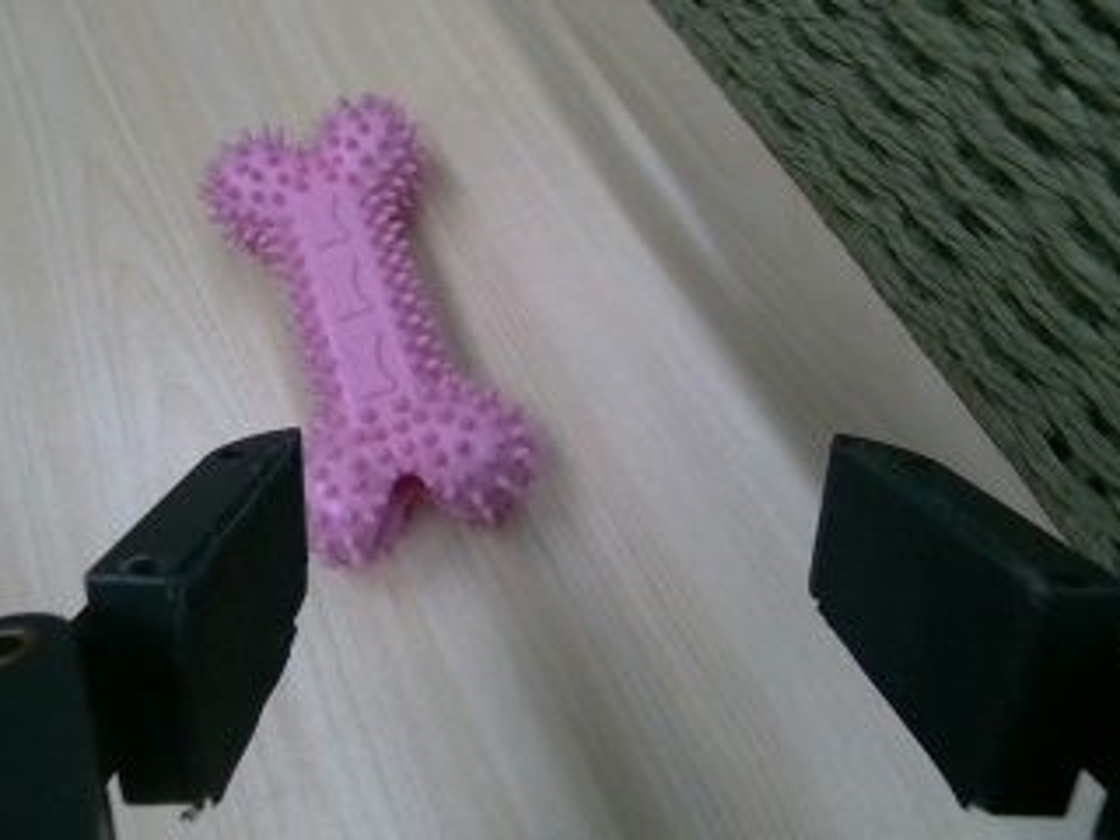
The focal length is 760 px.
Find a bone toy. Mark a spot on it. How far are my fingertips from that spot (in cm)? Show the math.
Where the fingertips would meet: at (545, 464), depth ≈ 11.2 cm
Bone toy: at (365, 341), depth ≈ 16.9 cm
Forward = object depth − fingertip depth = 16.9 − 11.2 = 5.7 cm
Right of the fingertips ≈ -3.5 cm
Down from the fingertips ≈ -2.4 cm
Straight-line distance = √(forward² + right² + down²) = √(5.7² + (-3.5)² + (-2.4)²) = 7.1 cm
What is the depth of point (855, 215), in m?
0.18
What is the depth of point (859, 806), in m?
0.15
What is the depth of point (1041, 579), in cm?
6.4
